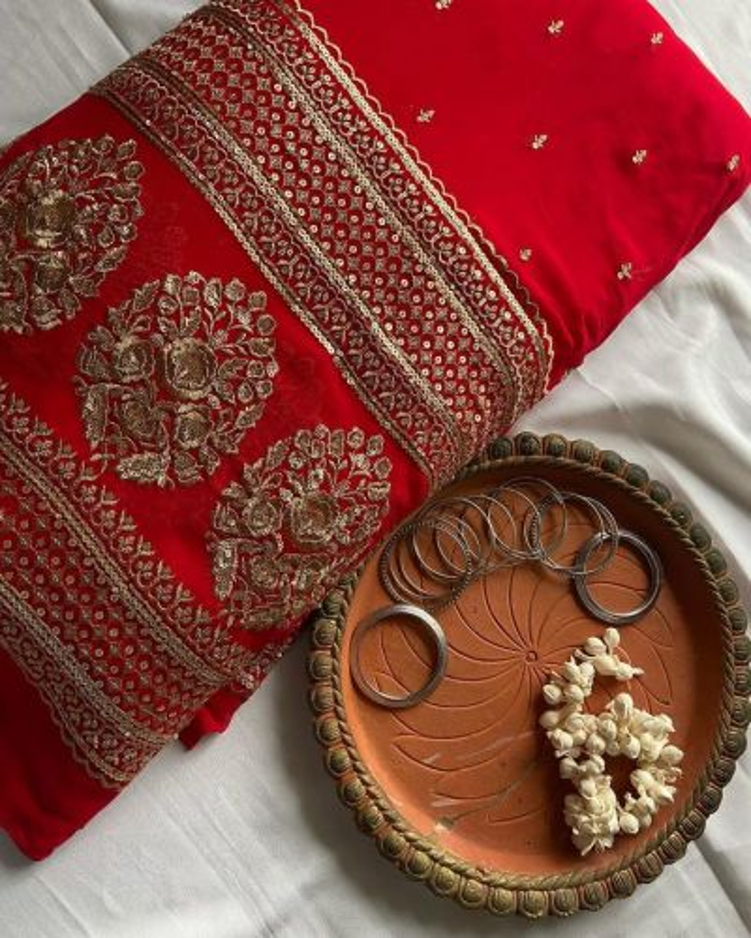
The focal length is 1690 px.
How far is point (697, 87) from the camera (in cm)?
106.7
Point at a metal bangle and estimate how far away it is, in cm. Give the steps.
Pixel: (432, 635)
Opposite edges: (382, 706), (415, 606)
Apparent size = √((415 − 382)² + (706 − 606)²) = 105 px
Actual size ≈ 6.9 cm
Distance = focal length × actual size / apparent size = 1690 × 6.9 / 105 = 111.1 cm
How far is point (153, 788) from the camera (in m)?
1.091
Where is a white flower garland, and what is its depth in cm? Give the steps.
Pixel: (603, 741)
Opposite edges: (586, 640), (624, 833)
Apparent size = √((624 − 586)² + (833 − 640)²) = 197 px
Actual size ≈ 12.8 cm
Distance = focal length × actual size / apparent size = 1690 × 12.8 / 197 = 109.8 cm
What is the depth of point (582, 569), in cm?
112.4
